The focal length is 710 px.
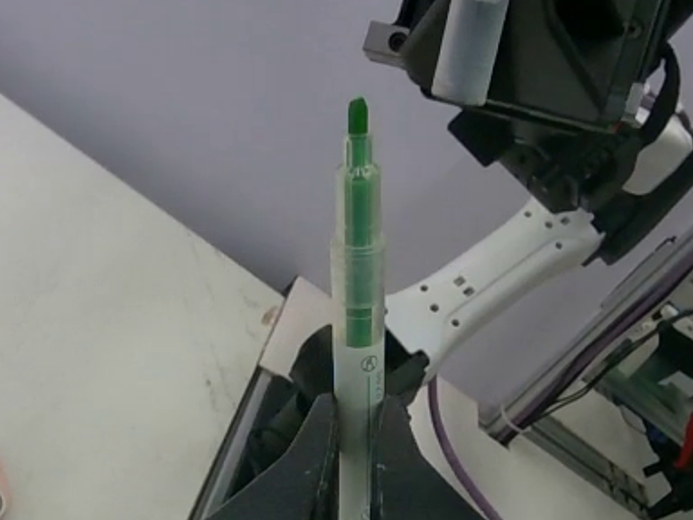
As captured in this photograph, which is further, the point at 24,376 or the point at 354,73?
the point at 354,73

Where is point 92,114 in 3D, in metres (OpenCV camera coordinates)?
(-0.264, -0.150, 0.769)

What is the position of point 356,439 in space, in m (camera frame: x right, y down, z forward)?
(0.002, 0.034, 0.130)

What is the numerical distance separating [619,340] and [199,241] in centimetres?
46.6

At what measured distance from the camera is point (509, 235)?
21.10 inches

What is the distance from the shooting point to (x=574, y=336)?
0.776 metres

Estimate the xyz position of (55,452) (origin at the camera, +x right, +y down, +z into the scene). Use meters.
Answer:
(-0.183, 0.121, 0.442)

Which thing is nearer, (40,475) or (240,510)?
(240,510)

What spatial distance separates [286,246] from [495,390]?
303 millimetres

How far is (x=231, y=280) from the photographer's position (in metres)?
0.733

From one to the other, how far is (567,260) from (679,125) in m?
0.123

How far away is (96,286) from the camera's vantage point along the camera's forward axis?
1.949 feet

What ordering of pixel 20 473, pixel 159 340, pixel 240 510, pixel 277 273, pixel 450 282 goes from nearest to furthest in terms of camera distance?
1. pixel 240 510
2. pixel 20 473
3. pixel 450 282
4. pixel 159 340
5. pixel 277 273

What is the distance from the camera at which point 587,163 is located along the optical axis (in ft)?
1.048

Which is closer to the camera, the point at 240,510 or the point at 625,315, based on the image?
the point at 240,510

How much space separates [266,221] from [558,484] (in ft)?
1.568

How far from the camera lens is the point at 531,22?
0.145 meters

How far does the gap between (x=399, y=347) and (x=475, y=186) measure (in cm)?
31.9

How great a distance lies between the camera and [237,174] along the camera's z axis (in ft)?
2.546

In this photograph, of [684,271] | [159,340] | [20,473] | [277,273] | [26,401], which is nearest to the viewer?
[20,473]

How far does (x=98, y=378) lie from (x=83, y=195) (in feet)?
0.761

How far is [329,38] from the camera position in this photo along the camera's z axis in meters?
0.715

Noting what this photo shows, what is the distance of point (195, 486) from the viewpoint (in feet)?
1.607
